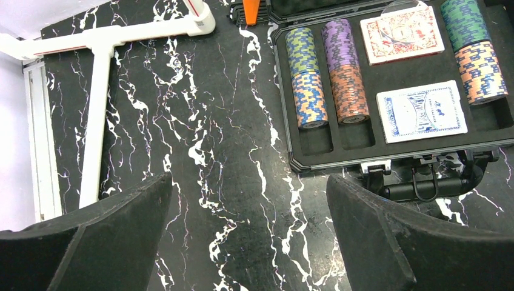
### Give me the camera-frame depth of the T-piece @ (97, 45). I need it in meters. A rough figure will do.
Roughly 0.46 meters from the viewpoint.

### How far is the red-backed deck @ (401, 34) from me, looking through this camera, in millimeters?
335 millimeters, roughly.

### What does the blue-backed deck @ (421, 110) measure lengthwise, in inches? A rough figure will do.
I'd say 4 inches.

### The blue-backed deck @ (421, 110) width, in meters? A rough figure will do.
About 0.07 meters across.

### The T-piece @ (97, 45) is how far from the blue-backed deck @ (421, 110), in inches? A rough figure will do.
Somewhere around 20 inches.

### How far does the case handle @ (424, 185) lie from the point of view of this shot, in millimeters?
Roughly 333 millimeters.

